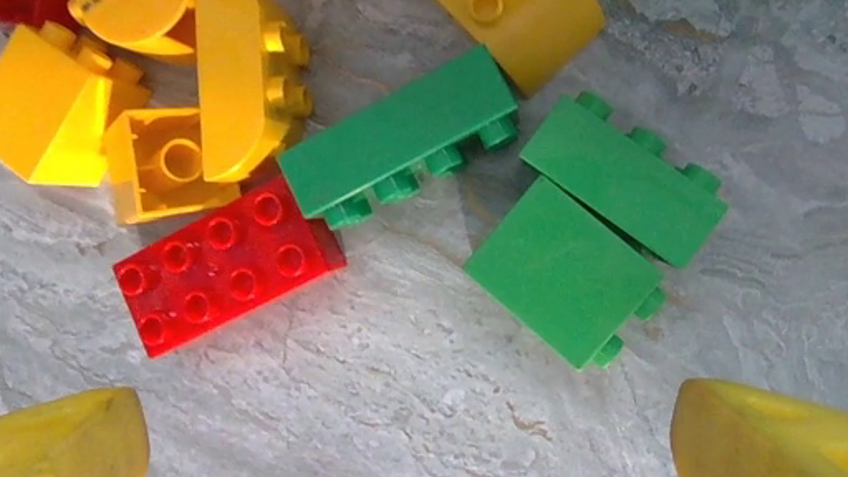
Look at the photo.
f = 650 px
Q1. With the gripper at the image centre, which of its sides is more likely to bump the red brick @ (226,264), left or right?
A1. left

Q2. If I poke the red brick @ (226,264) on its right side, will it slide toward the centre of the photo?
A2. no

